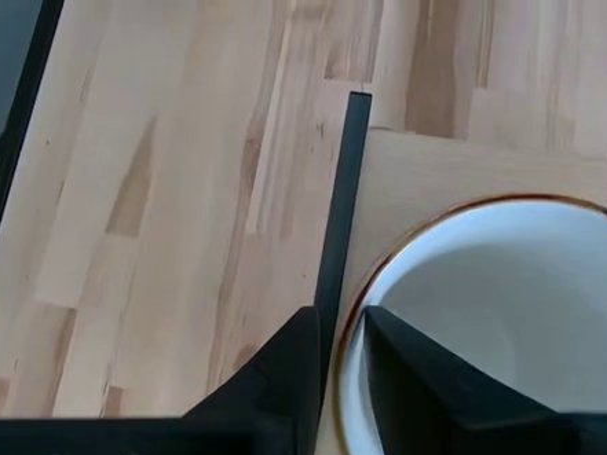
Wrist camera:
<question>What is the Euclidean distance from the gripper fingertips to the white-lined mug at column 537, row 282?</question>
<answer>6.5 cm.</answer>
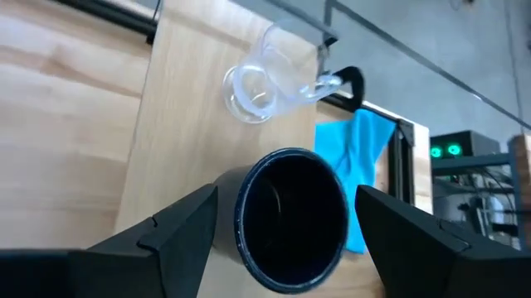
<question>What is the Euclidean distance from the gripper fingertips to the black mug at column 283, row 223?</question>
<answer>19.5 cm.</answer>
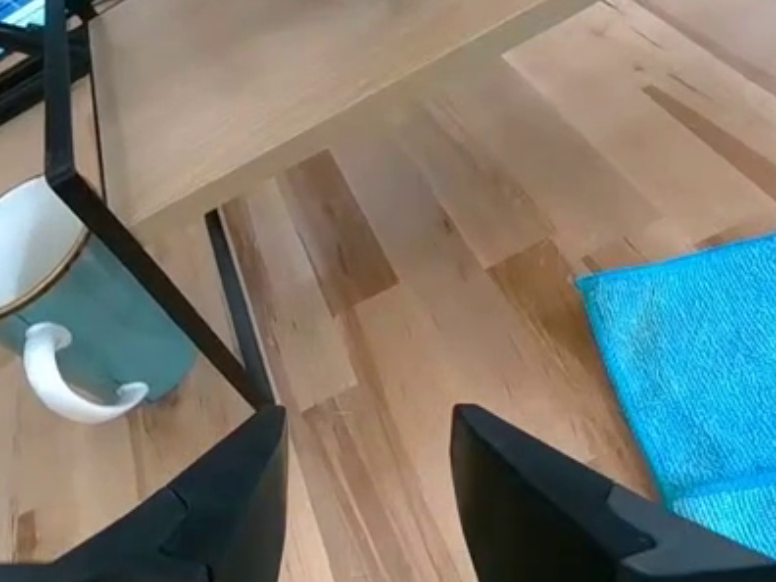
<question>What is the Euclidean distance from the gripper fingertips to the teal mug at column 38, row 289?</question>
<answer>23.0 cm.</answer>
